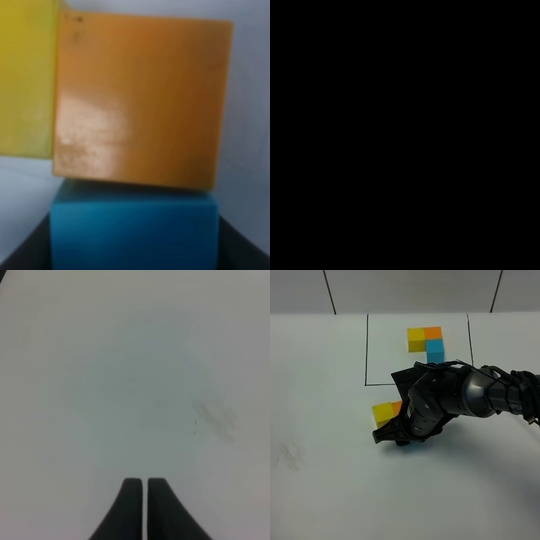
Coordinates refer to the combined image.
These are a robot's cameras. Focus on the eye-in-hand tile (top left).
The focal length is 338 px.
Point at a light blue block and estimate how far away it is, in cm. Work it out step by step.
Pixel: (133, 230)
Edge pixels: (49, 224), (218, 224)
Size in the image = 218 - 49 = 169 px
Real size ~ 4.5 cm
Depth = focal length * real size / size in the image = 338 * 4.5 / 169 = 9.0 cm
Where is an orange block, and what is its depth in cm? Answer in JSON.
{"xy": [138, 101], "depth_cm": 9.0}
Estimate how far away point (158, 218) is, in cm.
9.1
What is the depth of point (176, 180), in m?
0.09
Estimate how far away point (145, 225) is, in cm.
9.1
